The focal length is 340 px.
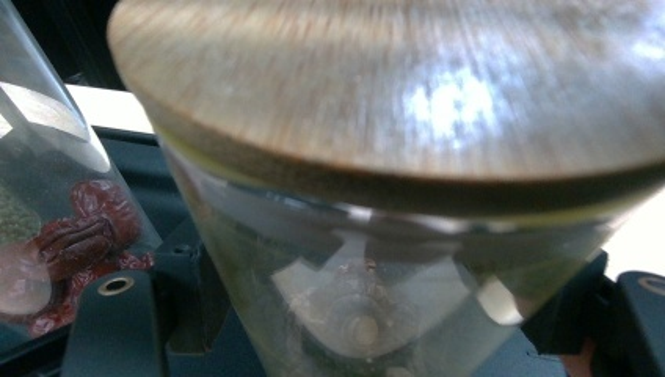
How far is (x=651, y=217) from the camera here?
0.23m

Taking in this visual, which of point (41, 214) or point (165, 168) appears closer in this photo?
point (41, 214)

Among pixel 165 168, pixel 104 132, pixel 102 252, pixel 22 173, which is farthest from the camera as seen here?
pixel 104 132

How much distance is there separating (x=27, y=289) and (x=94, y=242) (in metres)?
0.02

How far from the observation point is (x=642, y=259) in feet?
0.69

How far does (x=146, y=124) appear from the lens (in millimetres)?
288

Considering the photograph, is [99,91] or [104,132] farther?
[99,91]

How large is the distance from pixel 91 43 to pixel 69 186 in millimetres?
1320

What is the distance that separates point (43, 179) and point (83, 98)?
0.27 meters

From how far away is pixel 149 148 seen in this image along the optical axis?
0.26 meters

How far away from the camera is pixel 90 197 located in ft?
0.43

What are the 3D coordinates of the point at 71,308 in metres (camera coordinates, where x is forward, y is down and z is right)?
(0.126, 0.045, -0.097)

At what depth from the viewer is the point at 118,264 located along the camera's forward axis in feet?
0.45

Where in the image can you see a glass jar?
[377,259]

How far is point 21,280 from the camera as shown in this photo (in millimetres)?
112

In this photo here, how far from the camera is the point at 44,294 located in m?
0.12

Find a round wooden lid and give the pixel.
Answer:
[408,87]

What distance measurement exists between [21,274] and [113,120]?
223 millimetres

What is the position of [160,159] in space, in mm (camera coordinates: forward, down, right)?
(253, -21, -127)
